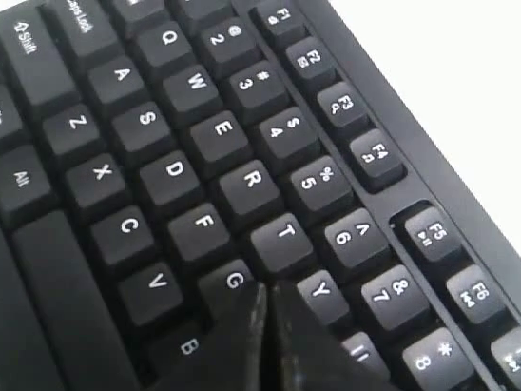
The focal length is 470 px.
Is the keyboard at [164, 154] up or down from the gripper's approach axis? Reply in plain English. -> In the end effector's frame, the vertical direction toward the keyboard at [164, 154] is up.
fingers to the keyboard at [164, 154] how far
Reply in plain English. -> The straight-line distance between the gripper tips and the keyboard at [164, 154] is 63 millimeters.
